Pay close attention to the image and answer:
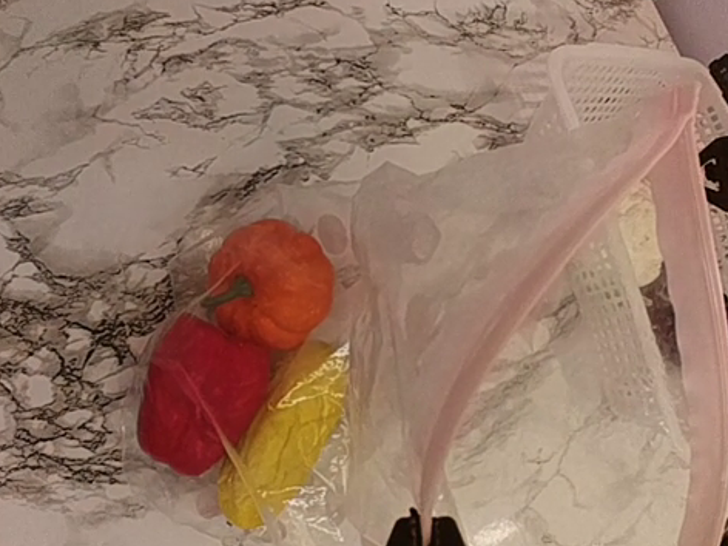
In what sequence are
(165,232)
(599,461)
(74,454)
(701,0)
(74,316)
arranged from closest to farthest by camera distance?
(74,454) → (74,316) → (165,232) → (599,461) → (701,0)

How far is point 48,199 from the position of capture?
324 millimetres

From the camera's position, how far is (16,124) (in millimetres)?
325

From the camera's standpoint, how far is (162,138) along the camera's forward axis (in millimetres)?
360

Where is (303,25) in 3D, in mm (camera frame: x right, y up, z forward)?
(-57, 215, 420)

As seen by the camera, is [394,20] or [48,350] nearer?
[48,350]

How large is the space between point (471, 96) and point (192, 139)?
0.25 metres

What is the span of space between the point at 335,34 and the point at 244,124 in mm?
124

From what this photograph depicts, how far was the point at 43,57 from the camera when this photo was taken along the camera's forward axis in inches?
13.46

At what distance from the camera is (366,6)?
1.460 ft

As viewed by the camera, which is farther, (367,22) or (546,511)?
(367,22)

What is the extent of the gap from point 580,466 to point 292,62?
42.3 cm

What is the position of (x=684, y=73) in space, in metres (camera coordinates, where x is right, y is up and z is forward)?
(0.325, 0.208, 0.437)

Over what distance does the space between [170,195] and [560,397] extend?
349mm

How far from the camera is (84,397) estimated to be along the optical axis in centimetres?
30.4

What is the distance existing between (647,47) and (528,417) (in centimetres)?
52.5

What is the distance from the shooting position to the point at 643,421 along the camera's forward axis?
422mm

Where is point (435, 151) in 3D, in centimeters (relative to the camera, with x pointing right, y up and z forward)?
(6.0, 10.2, 42.9)

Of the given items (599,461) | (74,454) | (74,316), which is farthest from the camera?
(599,461)

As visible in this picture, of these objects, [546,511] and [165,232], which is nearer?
[165,232]

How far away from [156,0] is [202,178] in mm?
175

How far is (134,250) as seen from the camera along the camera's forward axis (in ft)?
1.10

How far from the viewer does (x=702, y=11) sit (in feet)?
1.91
